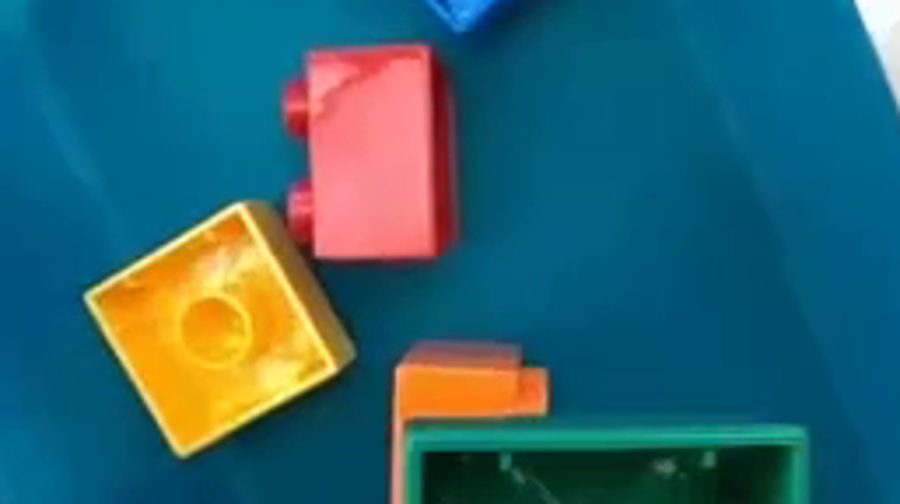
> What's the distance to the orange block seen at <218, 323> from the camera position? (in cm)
18.9 cm.
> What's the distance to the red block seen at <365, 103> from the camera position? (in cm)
17.1 cm.
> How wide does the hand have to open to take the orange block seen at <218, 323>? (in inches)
1.3 in.
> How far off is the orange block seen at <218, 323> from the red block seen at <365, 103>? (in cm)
4.5 cm.
